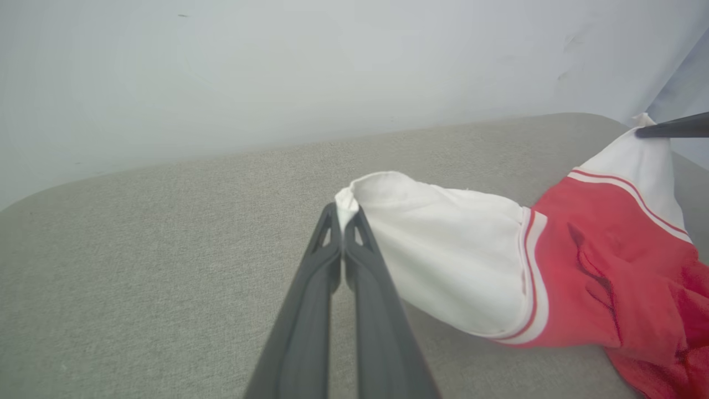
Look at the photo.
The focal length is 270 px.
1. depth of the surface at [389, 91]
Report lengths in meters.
0.58
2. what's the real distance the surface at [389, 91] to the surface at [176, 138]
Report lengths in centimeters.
44
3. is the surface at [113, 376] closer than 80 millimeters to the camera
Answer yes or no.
No.
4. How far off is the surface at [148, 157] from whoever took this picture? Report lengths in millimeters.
522
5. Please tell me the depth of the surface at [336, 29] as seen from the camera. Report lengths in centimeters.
47
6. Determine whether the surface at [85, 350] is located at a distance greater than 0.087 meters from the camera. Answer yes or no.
Yes.
